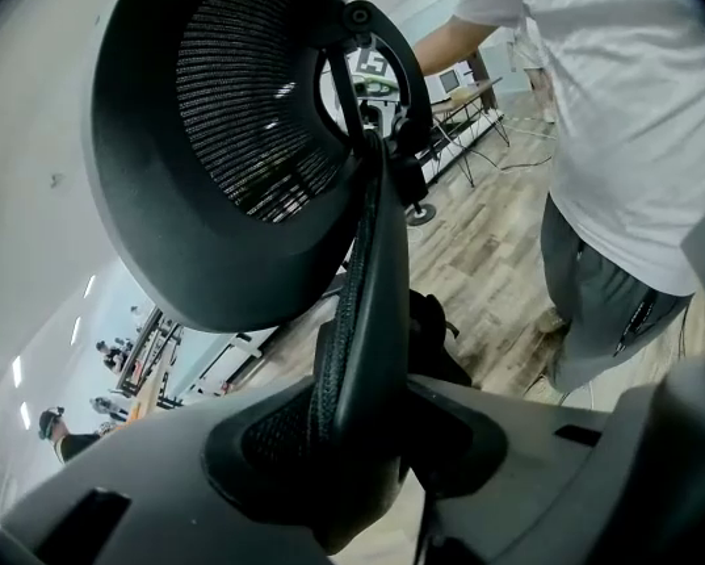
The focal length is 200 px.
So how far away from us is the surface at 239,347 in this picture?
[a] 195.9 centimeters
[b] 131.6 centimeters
[a]
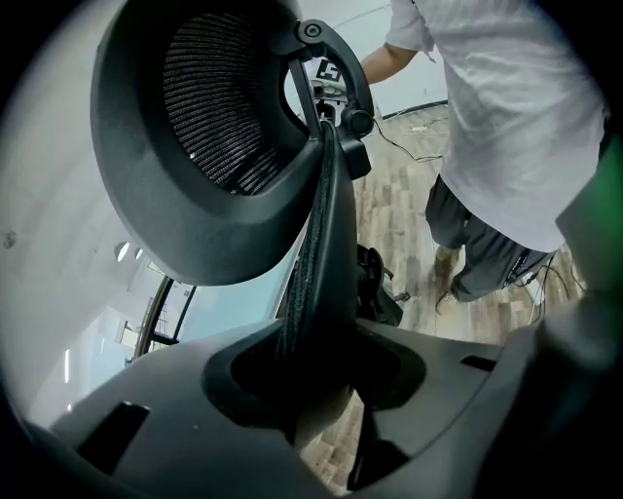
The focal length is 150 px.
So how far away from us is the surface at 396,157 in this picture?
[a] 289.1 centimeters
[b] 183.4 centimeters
[b]
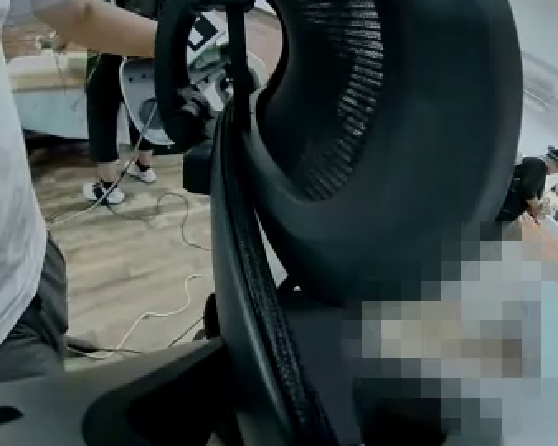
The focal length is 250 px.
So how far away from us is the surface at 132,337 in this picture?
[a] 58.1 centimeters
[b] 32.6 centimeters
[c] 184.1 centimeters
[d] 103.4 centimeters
[d]
